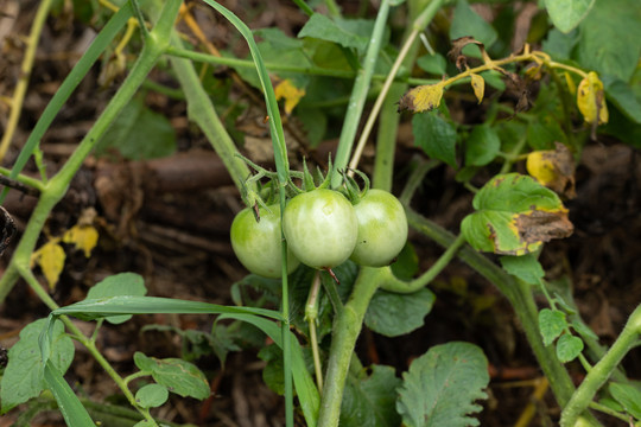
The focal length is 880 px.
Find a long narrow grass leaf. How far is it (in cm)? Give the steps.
Pixel: (153, 307)
Edge pixels: (51, 312), (279, 312)
Size in pixels = 279 - 51 = 228 px
Physical size ≈ 13.5 cm
Distance from the camera = focal length × physical size / size in pixels = 880 × 13.5 / 228 = 52.1 cm
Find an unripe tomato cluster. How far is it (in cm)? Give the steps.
Pixel: (322, 231)
Edge pixels: (232, 242), (406, 223)
Size in pixels = √((406 - 232)² + (242 - 223)²) = 175 px
Physical size ≈ 11.1 cm
Distance from the camera = focal length × physical size / size in pixels = 880 × 11.1 / 175 = 55.8 cm
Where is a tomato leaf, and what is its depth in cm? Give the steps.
Pixel: (515, 216)
Edge pixels: (462, 222), (566, 211)
Size in pixels = √((566 - 462)² + (222 - 211)²) = 105 px
Physical size ≈ 7.8 cm
Distance from the camera = focal length × physical size / size in pixels = 880 × 7.8 / 105 = 65.4 cm
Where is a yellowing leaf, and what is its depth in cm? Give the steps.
Pixel: (553, 169)
Edge pixels: (532, 152), (575, 192)
Size in pixels = √((575 - 532)² + (192 - 152)²) = 59 px
Physical size ≈ 4.7 cm
Distance from the camera = focal length × physical size / size in pixels = 880 × 4.7 / 59 = 70.1 cm
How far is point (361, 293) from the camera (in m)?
0.65
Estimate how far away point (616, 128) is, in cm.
75.5
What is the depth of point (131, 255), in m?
0.90
